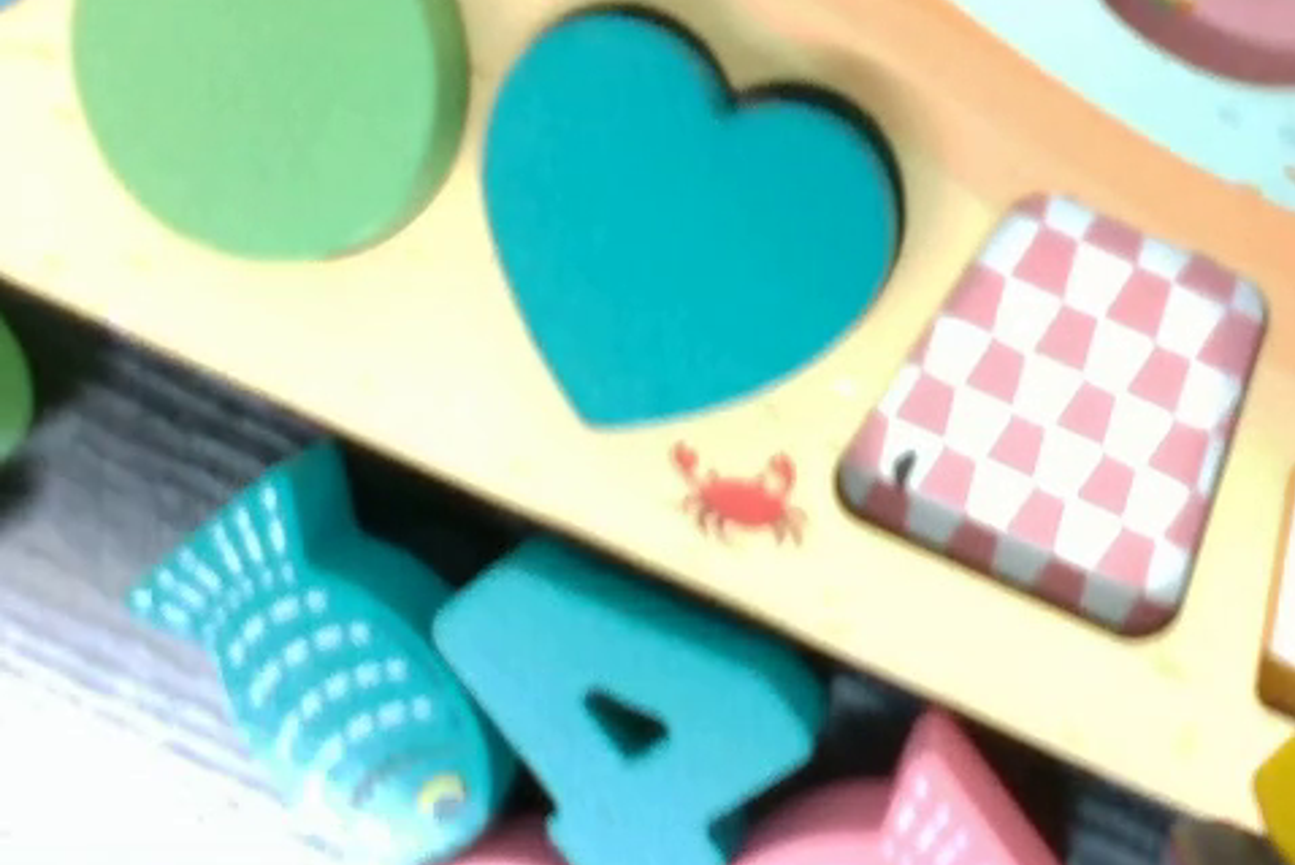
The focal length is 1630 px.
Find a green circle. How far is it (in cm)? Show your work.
Pixel: (266, 28)
Edges: (74, 55), (467, 55)
Apparent size = 467 - 74 = 393 px
Physical size ~ 3.5 cm
Depth = focal length * physical size / apparent size = 1630 * 3.5 / 393 = 14.5 cm
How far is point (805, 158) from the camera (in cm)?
13.8
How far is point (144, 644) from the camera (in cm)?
17.5
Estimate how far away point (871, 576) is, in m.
0.155
